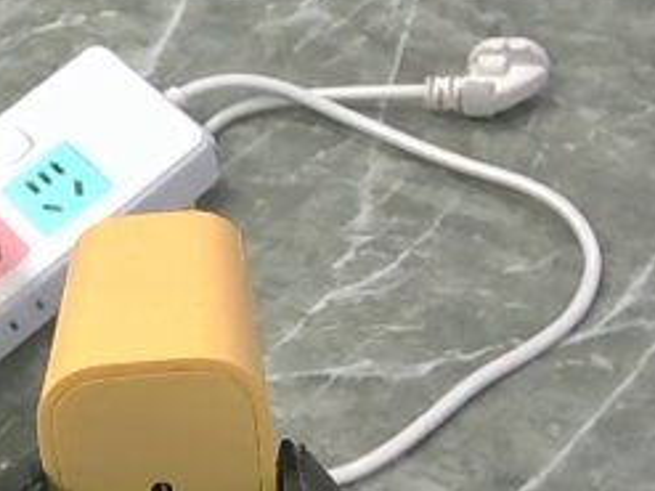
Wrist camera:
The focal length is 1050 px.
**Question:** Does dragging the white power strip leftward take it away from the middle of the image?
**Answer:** yes

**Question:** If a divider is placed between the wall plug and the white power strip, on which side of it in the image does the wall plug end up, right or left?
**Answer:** right

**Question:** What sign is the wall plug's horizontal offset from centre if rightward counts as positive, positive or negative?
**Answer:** positive

